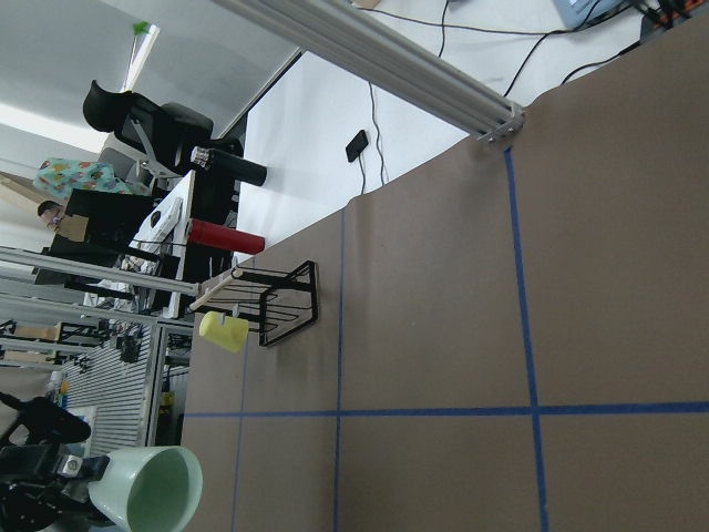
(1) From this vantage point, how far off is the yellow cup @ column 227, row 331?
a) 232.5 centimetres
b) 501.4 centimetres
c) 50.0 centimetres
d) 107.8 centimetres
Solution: d
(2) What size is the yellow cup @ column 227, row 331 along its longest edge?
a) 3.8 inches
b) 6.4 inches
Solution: a
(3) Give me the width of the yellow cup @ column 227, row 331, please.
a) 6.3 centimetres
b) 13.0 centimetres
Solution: a
